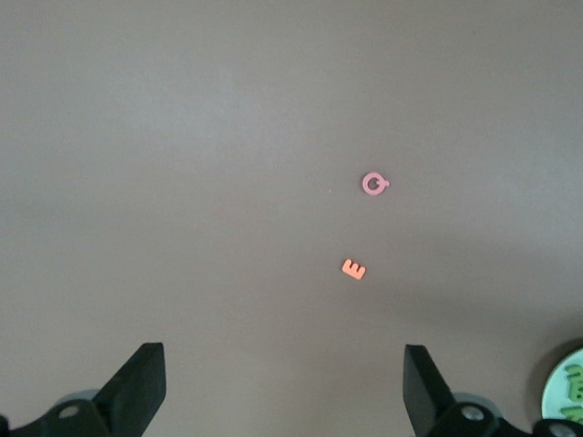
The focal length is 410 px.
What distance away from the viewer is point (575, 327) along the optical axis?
1.949 ft

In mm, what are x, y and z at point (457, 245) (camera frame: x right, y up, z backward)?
(250, -41, -600)

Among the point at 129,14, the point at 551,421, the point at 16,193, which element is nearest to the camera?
the point at 551,421

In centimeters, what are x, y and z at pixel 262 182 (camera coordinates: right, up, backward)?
(-4.3, 5.4, -62.1)

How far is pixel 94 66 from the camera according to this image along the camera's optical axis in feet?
2.06

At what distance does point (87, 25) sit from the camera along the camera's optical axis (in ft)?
2.04

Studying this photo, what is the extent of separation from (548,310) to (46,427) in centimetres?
67.3

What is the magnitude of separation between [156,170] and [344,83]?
31.5 cm

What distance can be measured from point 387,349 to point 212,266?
0.30 m

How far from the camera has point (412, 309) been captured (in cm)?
61.7

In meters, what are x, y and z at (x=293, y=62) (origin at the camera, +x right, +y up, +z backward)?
(0.003, 0.231, -0.596)

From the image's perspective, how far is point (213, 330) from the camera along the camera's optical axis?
0.65m

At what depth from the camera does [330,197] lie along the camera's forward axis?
2.009 ft

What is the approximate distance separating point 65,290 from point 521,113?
0.76m

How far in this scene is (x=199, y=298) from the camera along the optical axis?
25.62 inches

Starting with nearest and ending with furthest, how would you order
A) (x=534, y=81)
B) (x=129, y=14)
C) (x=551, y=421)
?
(x=551, y=421) → (x=534, y=81) → (x=129, y=14)

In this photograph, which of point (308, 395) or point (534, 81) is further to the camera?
point (308, 395)

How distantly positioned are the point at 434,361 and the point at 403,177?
0.949 feet

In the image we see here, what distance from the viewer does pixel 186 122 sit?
0.62 metres

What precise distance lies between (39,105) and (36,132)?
4.3cm

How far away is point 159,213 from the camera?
2.109 feet

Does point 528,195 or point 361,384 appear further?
point 361,384

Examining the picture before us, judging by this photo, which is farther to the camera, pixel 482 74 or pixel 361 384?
pixel 361 384
